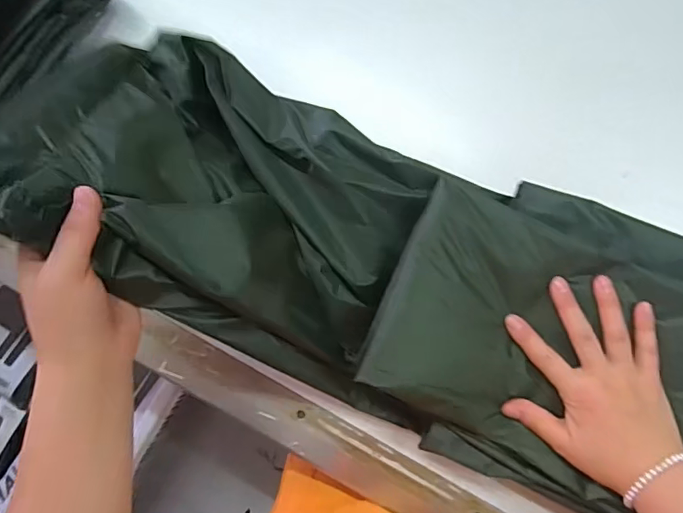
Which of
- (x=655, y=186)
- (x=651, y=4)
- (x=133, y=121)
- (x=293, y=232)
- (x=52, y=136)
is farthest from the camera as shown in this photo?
(x=655, y=186)

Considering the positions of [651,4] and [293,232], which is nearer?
[293,232]

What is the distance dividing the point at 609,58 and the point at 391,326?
1.615 ft

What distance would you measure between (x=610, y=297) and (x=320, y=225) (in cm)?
23.6

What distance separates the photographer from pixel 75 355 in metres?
0.307

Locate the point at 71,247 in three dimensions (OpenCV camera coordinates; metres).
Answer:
(-0.151, -0.005, 0.301)

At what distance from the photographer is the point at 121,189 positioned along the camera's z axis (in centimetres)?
33.5

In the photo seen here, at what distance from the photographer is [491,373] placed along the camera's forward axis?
1.314ft

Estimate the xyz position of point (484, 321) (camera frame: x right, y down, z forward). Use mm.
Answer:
(114, 52, 401)

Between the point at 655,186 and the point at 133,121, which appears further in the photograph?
the point at 655,186

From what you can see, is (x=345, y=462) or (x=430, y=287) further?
(x=345, y=462)

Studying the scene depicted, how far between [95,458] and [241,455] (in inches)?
44.28

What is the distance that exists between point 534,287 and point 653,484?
158mm

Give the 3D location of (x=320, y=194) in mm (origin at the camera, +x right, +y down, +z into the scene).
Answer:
(-16, -50, 418)

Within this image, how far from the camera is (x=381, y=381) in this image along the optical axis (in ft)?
1.206

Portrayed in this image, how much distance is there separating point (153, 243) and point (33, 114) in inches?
4.22

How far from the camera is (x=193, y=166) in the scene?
0.380 meters

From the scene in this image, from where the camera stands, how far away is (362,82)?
24.99 inches

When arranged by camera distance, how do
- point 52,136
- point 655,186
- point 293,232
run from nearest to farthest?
point 52,136
point 293,232
point 655,186

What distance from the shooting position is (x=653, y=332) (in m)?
0.382

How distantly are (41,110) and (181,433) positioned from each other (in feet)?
3.679

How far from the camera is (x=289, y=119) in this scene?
0.418 m

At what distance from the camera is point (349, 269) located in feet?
1.383
